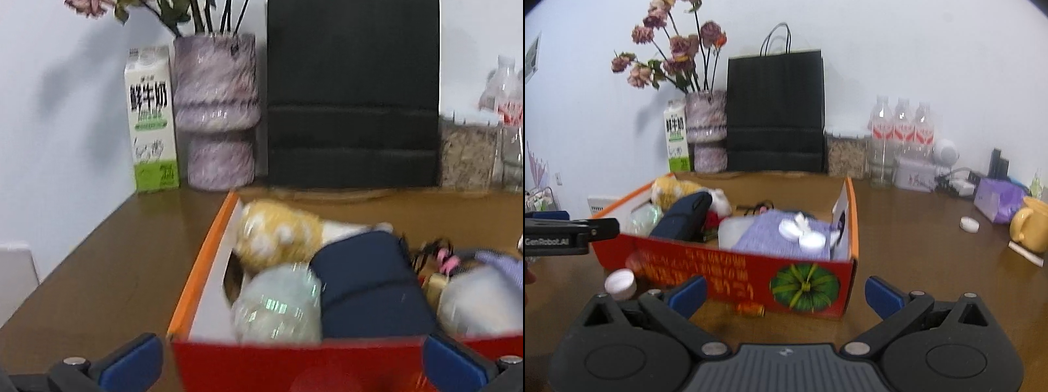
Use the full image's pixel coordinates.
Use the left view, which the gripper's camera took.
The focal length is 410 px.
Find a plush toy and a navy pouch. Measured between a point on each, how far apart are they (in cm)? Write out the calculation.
Plush toy: pixel (281, 230), depth: about 29.2 cm
Navy pouch: pixel (368, 291), depth: about 25.2 cm
Difference across the image: about 6.8 cm
Depth difference = 29.2 - 25.2 = 4.0 cm
Total distance = sqrt(difference across the image^2 + depth difference^2) = sqrt(6.8^2 + 4.0^2) = 7.9 cm
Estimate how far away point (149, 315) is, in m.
0.33
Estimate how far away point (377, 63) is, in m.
0.55
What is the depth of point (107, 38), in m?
0.64
